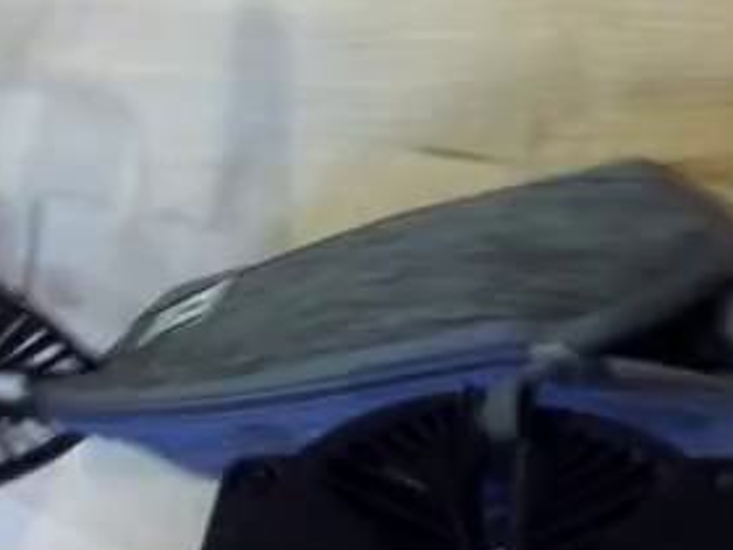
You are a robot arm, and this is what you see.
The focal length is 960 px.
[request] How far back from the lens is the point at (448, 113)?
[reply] 335mm.
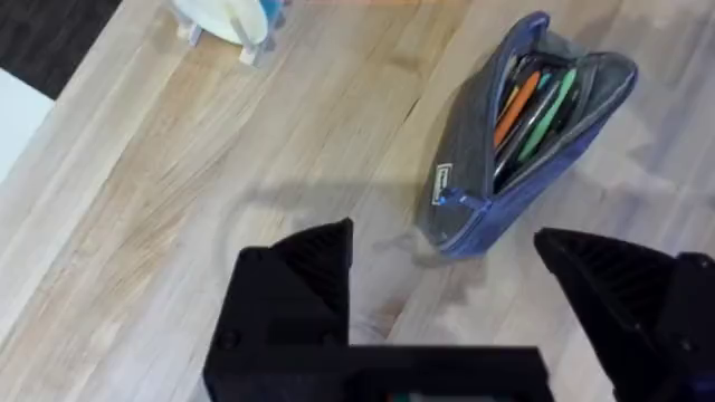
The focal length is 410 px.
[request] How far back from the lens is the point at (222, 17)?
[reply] 375mm.
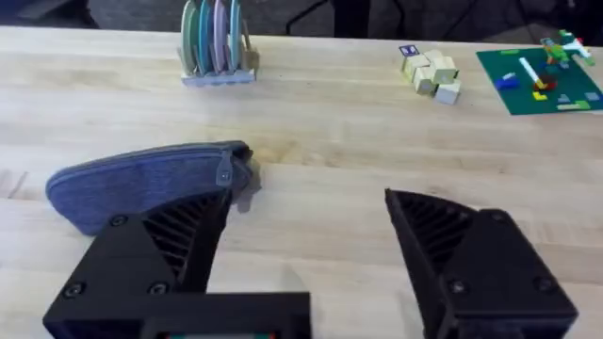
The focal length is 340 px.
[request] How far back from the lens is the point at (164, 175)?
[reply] 400mm.
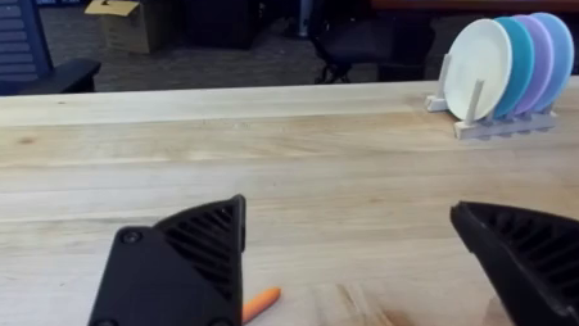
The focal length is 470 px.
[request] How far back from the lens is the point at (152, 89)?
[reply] 2435mm.
